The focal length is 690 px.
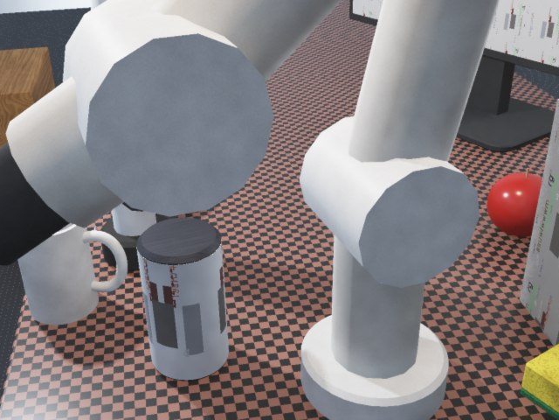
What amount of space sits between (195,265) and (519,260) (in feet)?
1.216

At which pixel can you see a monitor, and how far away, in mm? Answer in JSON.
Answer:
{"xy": [533, 44], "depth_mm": 943}

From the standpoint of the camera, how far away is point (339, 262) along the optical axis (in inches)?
19.45

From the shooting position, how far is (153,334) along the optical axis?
0.554 meters

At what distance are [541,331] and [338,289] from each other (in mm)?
226

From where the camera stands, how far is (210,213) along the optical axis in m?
0.815

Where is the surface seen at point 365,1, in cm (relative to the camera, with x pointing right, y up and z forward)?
(14.4, 34.9, 117.3)

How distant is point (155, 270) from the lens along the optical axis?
1.690 ft

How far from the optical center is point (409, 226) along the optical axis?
17.34 inches

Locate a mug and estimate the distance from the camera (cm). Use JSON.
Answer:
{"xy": [67, 275], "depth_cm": 61.4}

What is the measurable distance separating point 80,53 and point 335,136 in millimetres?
205

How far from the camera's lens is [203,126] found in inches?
12.34

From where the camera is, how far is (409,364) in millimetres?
527

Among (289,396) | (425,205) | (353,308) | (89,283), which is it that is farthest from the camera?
(89,283)

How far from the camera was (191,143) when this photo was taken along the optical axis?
31.5cm

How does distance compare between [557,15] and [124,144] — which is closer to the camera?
[124,144]

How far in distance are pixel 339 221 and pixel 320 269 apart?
0.860ft

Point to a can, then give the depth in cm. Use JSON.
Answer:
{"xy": [184, 297], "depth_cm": 52.3}

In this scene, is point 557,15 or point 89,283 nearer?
point 89,283

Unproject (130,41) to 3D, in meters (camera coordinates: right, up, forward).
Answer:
(-0.064, 0.073, 0.297)
